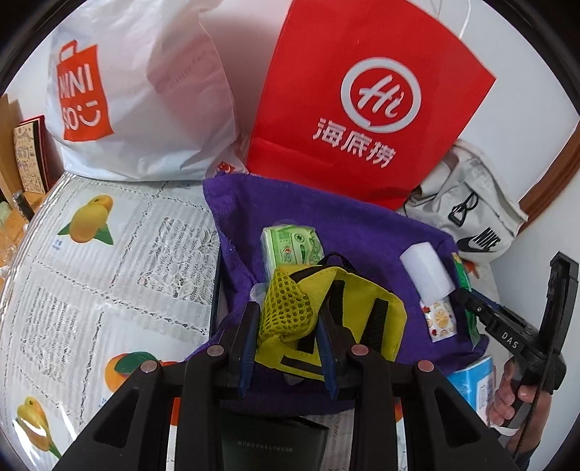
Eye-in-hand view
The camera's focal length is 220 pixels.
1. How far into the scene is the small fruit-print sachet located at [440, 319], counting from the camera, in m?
About 0.232 meters.
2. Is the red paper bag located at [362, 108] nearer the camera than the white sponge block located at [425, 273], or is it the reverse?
The red paper bag.
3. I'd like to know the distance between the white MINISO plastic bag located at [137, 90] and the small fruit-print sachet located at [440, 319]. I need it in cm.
About 39.2 centimeters.
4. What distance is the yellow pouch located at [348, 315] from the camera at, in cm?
About 13.4 centimeters.
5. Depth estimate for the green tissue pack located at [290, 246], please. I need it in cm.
About 19.0 centimeters.
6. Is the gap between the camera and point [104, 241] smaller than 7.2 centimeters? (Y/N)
N.
